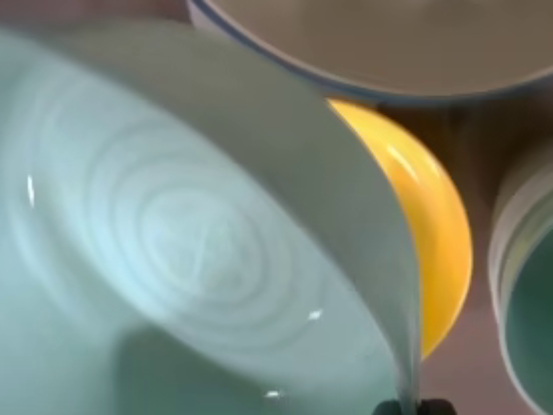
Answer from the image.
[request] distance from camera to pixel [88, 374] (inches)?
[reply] Roughly 6.4 inches.
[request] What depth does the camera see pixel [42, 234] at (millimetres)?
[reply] It's 159 millimetres away.
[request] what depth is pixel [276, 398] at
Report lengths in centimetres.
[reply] It's 15.5 centimetres away.
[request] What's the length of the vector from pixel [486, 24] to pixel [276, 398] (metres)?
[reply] 0.157 metres
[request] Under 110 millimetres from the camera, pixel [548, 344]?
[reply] no
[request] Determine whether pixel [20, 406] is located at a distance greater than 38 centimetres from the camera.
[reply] no
